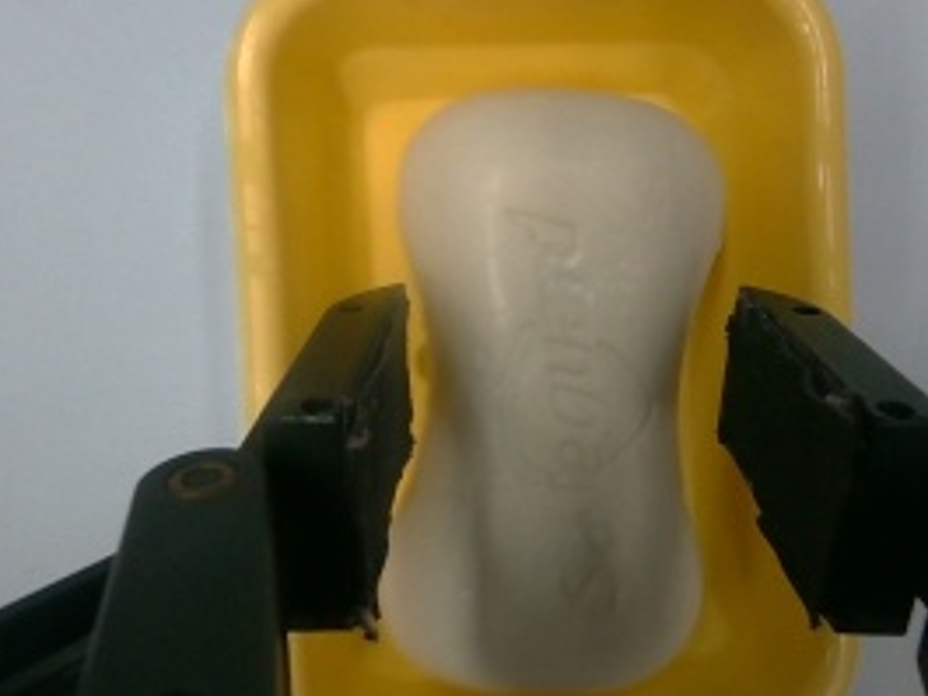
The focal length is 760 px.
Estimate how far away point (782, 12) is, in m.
0.114
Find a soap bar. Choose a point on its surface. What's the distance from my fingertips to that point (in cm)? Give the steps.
Where the fingertips would meet: pixel (552, 358), depth ≈ 11.2 cm
Soap bar: pixel (562, 187), depth ≈ 8.8 cm
Forward = object depth − fingertip depth = 8.8 − 11.2 = -2.4 cm
Right of the fingertips ≈ -0.1 cm
Down from the fingertips ≈ -2.1 cm
Straight-line distance = √(forward² + right² + down²) = √((-2.4)² + (-0.1)² + (-2.1)²) = 3.2 cm
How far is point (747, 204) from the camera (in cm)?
12.8
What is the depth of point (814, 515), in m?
0.074
